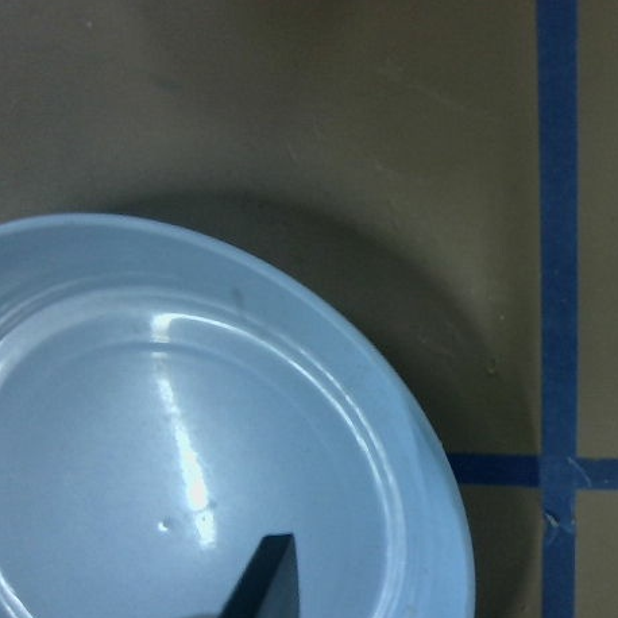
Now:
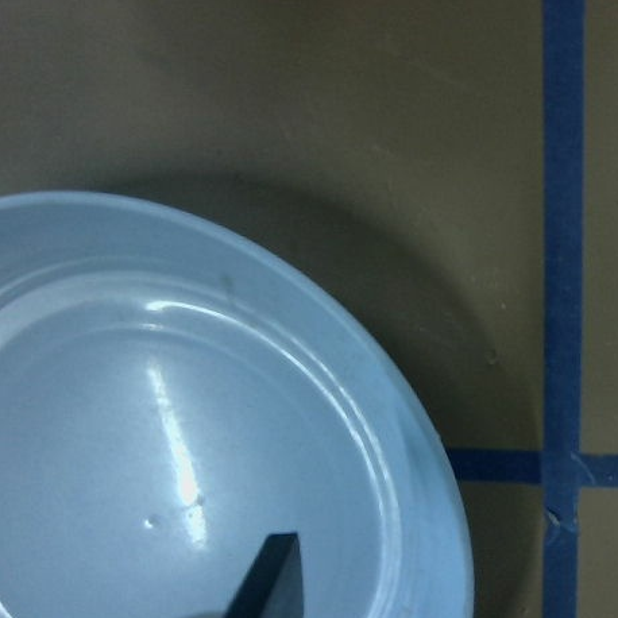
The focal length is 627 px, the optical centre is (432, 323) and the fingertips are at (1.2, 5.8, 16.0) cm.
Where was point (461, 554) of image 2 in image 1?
[463, 555]
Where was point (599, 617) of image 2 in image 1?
[597, 612]
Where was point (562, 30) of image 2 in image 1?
[556, 54]
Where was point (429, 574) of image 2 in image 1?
[433, 573]
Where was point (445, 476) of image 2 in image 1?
[447, 480]
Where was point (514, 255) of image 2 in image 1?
[512, 269]
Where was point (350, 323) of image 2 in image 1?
[354, 335]
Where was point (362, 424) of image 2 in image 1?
[367, 430]
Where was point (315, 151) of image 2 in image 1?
[320, 171]
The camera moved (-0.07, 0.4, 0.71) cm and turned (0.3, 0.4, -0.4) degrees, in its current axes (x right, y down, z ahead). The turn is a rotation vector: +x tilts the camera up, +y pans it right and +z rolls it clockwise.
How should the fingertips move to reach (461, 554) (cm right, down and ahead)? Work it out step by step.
Match in image 1: (463, 555)
Lens distortion: small
With the camera's turn undone = (463, 555) rotated by (-0.3, -0.4, 0.4) degrees = (457, 559)
Shift in y = 559 - 554 = 5 px, too small to triangulate
Depth by eye ≈ 16.3 cm
Right of the camera = (x - centre x) × depth / focal length = (461 - 432) × 16.3 / 627 = 0.8 cm
Down from the camera = (y - centre y) × depth / focal length = (554 - 323) × 16.3 / 627 = 6.0 cm
Offset = (right, down, depth) - fingertips = (0.8, 6.0, 16.3) - (1.2, 5.8, 16.0) = (-0.4, 0.2, 0.3) cm
If I closed now, would that point be between the fingertips? yes
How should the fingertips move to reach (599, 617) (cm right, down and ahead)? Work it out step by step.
Match in image 1: (597, 612)
Lens distortion: small
With the camera's turn undone = (597, 612) rotated by (-0.3, -0.4, 0.4) degrees = (591, 617)
Shift in x = 591 - 599 = -8 px, too small to triangulate
Depth by eye ≈ 18.2 cm
Right of the camera = (x - centre x) × depth / focal length = (599 - 432) × 18.2 / 627 = 4.8 cm
Down from the camera = (y - centre y) × depth / focal length = (617 - 323) × 18.2 / 627 = 8.5 cm
Offset = (right, down, depth) - fingertips = (4.8, 8.5, 18.2) - (1.2, 5.8, 16.0) = (3.6, 2.7, 2.2) cm
If I closed now, would that point be between the fingertips? no
